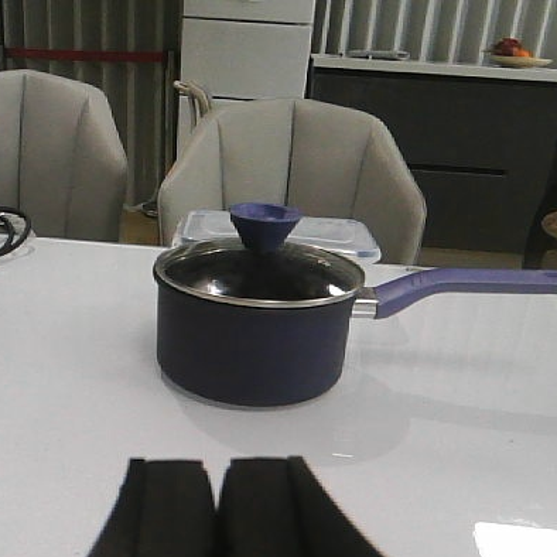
Q: If the arm reached for the image centre instead of the long handle, which way would it be off from the long handle, right or left?
Options: left | right
A: left
Q: If you stood in front of the camera facing into its lens, which hand would be on the side of the long handle: left or right?
Options: right | left
A: left
